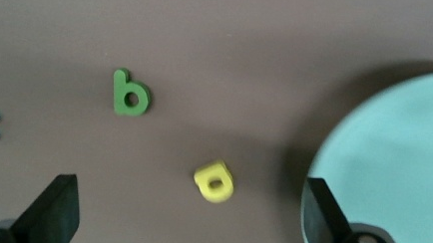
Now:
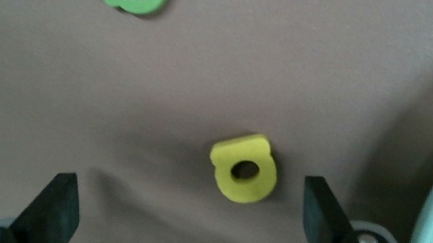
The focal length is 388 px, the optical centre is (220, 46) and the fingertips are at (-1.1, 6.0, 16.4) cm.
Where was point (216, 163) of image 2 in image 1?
[198, 183]
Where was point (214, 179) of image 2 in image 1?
[199, 191]
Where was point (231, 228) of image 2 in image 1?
[215, 215]
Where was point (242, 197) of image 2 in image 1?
[216, 199]
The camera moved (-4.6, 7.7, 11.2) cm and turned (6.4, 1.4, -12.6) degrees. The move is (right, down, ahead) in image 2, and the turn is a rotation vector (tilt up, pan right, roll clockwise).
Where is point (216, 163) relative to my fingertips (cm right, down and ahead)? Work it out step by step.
In image 1: (198, 183)
Lens distortion: small
With the camera's turn undone = (198, 183) rotated by (-6.4, -1.4, 12.6) degrees = (152, 224)
Disparity in x = 152 − 216 = -64 px
Pixels from centre = 152 − 220 = -68 px
Depth = (focal length × move right − pixels from centre × move ahead) ÷ disparity = (388 × (-4.6) − (-68) × 11.2) ÷ (-64) = (-1784.8 − (-761.6)) ÷ (-64) = -1023.2 ÷ (-64) = 16.0 cm
Right of the camera = (x − centre x) × depth ÷ focal length = (216 − 220) × 16.0 ÷ 388 = -0.2 cm
Down from the camera = (y − centre y) × depth ÷ focal length = (163 − 46) × 16.0 ÷ 388 = 4.8 cm
From the fingertips = (right, down, depth) − fingertips = (-0.2, 4.8, 16.0) − (-1.1, 6.0, 16.4) = (0.9, -1.2, -0.4) cm
Between the fingers? maybe
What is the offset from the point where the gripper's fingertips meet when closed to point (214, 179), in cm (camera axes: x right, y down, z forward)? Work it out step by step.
In image 1: (199, 191)
Lens distortion: small
With the camera's turn undone = (199, 191) rotated by (-6.4, -1.4, 12.6) degrees = (151, 233)
Disparity in x = 151 − 214 = -63 px
Pixels from centre = 151 − 220 = -69 px
Depth = (focal length × move right − pixels from centre × move ahead) ÷ disparity = (388 × (-4.6) − (-69) × 11.2) ÷ (-63) = (-1784.8 − (-772.8)) ÷ (-63) = -1012 ÷ (-63) = 16.1 cm
Right of the camera = (x − centre x) × depth ÷ focal length = (214 − 220) × 16.1 ÷ 388 = -0.2 cm
Down from the camera = (y − centre y) × depth ÷ focal length = (179 − 46) × 16.1 ÷ 388 = 5.5 cm
From the fingertips = (right, down, depth) − fingertips = (-0.2, 5.5, 16.1) − (-1.1, 6.0, 16.4) = (0.9, -0.5, -0.3) cm
Between the fingers? yes
